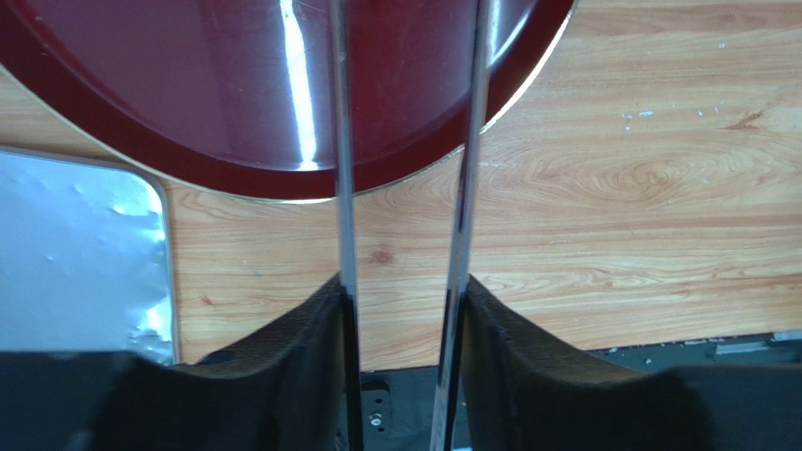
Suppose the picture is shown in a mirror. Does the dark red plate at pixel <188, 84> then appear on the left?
No.
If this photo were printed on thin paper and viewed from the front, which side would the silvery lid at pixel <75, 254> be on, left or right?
Left.
